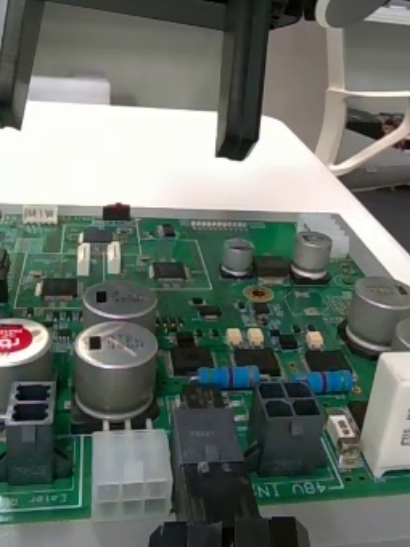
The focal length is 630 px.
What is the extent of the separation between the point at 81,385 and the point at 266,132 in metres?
0.927

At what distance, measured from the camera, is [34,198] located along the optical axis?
26.70 inches

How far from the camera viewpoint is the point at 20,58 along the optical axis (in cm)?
18.4

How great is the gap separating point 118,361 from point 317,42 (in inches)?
65.73

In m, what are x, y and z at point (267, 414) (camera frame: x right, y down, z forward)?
(0.013, 0.029, 0.130)

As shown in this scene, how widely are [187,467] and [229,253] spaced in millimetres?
100

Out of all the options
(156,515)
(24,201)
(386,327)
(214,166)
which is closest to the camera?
(156,515)

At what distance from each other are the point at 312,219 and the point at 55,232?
9.4 cm

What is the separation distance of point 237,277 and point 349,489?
0.090 metres

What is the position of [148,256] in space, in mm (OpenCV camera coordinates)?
(-19, -6, 213)

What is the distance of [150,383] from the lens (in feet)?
0.460

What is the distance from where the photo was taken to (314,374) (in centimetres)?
15.3

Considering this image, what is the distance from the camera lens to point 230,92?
19.2cm

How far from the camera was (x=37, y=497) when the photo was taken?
122mm

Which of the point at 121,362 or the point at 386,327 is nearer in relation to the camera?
the point at 121,362

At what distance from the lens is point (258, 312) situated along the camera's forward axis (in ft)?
0.609

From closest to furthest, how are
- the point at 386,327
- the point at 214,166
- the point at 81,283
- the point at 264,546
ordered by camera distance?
the point at 264,546
the point at 386,327
the point at 81,283
the point at 214,166

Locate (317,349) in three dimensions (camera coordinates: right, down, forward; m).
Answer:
(0.030, 0.020, 0.168)

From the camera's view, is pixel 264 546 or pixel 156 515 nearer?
pixel 264 546

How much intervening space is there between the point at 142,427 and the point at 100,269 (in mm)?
76

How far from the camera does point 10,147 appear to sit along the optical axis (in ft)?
2.697

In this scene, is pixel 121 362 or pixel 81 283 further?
pixel 81 283

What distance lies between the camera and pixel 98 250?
215 millimetres
